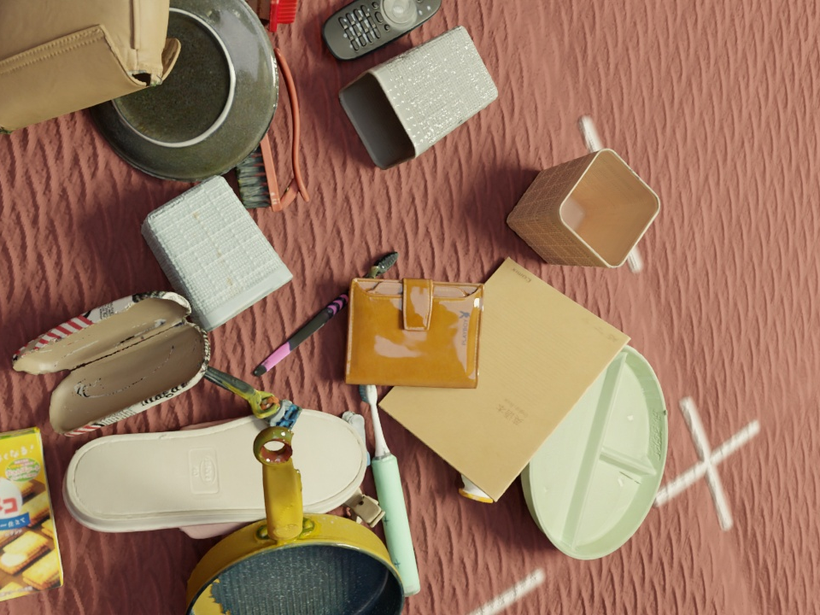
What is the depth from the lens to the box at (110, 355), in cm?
65.5
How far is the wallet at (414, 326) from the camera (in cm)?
76.0
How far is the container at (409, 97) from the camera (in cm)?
75.5
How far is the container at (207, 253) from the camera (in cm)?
69.8
